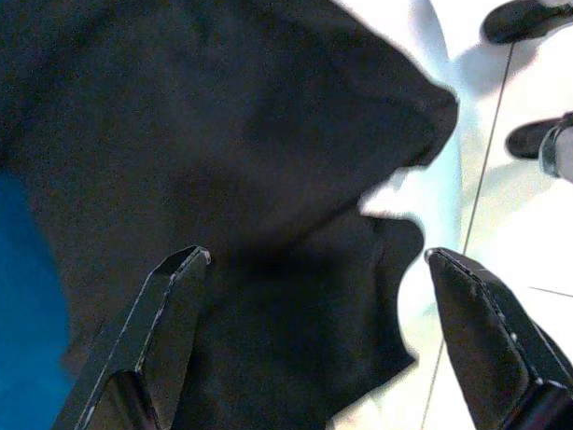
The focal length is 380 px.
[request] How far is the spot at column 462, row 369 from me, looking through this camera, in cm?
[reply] around 8.9 cm
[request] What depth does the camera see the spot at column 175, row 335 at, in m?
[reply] around 0.083 m
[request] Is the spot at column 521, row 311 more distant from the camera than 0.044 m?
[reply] yep
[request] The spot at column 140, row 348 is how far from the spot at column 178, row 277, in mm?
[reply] around 19 mm
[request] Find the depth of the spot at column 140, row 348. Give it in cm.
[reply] around 6.8 cm
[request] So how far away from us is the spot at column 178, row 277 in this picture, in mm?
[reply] around 85 mm
